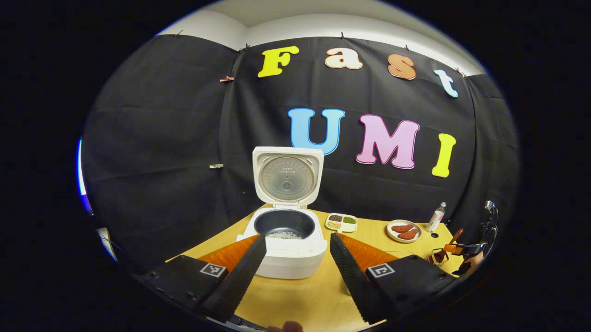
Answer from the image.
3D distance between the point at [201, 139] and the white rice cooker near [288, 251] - 0.90m
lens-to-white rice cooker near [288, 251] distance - 0.29m
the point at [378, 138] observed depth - 0.67m
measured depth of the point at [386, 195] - 0.70m
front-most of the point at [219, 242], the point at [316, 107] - The point at [219, 242]
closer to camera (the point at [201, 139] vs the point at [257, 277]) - The point at [257, 277]
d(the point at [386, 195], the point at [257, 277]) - 0.76m
